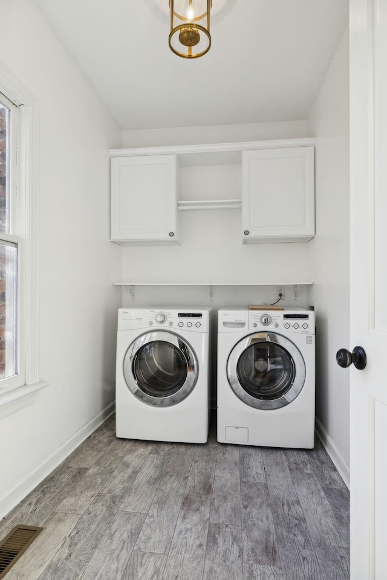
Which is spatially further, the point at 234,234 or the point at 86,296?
the point at 234,234

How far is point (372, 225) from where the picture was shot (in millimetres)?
870

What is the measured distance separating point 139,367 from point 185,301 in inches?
34.7

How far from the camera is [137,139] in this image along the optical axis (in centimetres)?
306

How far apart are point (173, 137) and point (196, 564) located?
9.77 ft

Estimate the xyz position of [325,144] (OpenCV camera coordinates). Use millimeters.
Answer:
(888, -977, 2256)

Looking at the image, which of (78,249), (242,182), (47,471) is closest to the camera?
(47,471)

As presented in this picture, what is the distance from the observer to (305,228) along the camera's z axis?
2551 millimetres

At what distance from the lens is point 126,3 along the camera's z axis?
1689 mm

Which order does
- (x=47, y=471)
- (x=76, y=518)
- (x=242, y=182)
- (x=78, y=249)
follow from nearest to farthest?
(x=76, y=518) < (x=47, y=471) < (x=78, y=249) < (x=242, y=182)

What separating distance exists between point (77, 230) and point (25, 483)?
1.47 metres

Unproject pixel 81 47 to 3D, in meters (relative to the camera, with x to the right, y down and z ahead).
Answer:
(-0.67, -1.46, 2.01)

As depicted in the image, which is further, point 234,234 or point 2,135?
point 234,234

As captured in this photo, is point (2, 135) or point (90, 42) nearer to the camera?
point (2, 135)

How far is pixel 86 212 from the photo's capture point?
2352mm

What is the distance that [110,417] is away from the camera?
2693mm

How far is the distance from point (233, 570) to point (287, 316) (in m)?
1.39

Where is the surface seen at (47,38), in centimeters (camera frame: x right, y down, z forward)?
(-80, -138, 184)

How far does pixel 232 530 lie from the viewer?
1.45 meters

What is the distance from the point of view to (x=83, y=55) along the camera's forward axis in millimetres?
2084

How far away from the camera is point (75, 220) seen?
7.19ft

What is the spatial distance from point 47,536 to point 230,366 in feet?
4.35

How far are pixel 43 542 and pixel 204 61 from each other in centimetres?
266
